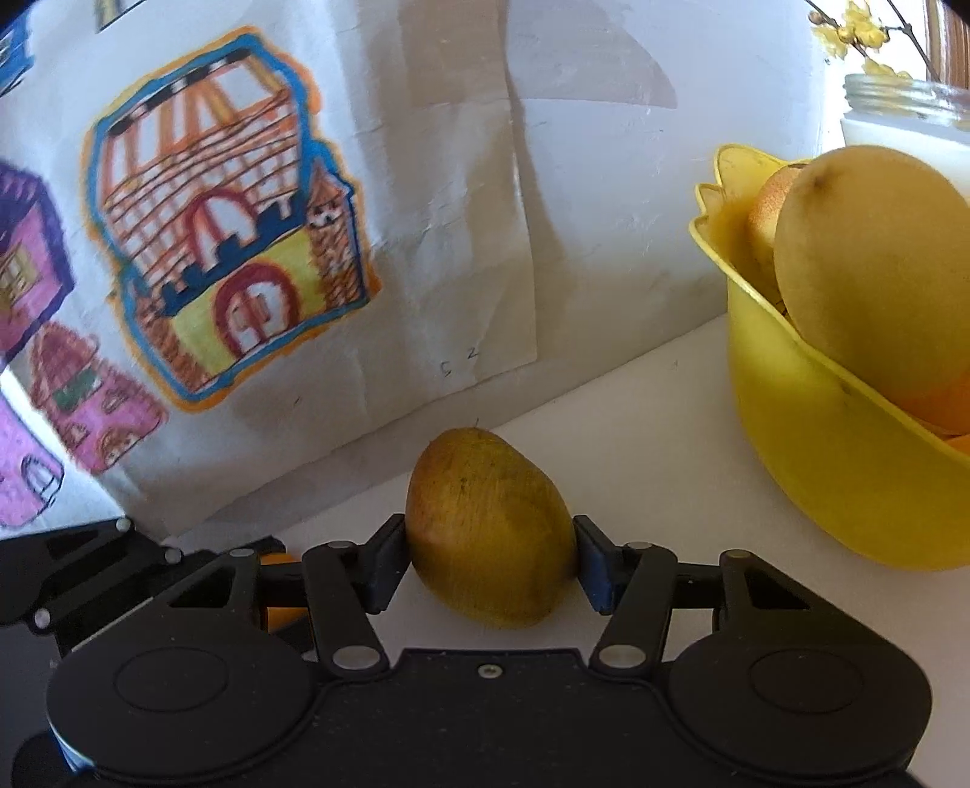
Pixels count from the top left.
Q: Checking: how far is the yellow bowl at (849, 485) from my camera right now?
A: The camera is 10.1cm from the yellow bowl at (849, 485).
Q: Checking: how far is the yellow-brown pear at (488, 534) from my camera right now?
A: The camera is 10.9cm from the yellow-brown pear at (488, 534).
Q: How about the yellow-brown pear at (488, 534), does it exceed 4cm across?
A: yep
